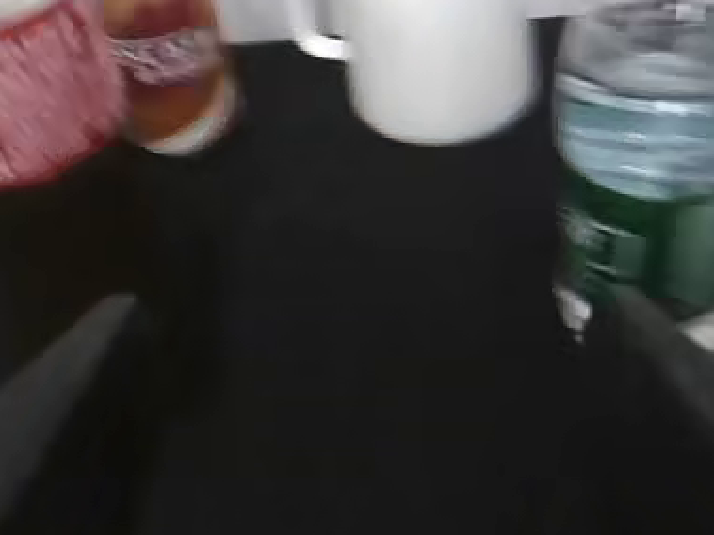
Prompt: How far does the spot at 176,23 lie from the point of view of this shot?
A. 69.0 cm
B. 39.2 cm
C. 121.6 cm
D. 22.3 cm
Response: B

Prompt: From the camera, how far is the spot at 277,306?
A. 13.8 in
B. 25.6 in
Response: A

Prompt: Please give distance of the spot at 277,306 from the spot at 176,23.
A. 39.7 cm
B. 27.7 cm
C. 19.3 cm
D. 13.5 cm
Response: D

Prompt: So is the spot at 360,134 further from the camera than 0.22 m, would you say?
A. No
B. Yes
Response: B

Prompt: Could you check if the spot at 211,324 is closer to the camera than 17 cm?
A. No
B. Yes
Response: A

